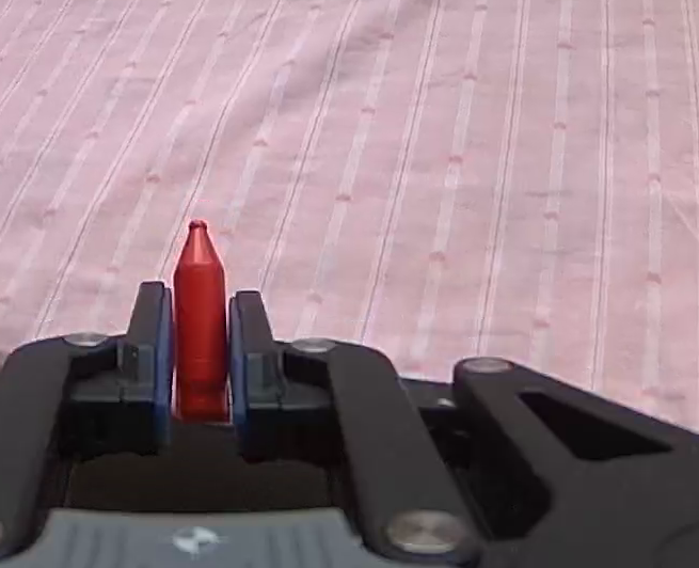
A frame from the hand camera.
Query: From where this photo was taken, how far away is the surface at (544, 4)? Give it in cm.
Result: 38.3 cm
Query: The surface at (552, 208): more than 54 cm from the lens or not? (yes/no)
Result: No
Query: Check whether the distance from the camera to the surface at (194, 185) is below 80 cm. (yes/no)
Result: Yes
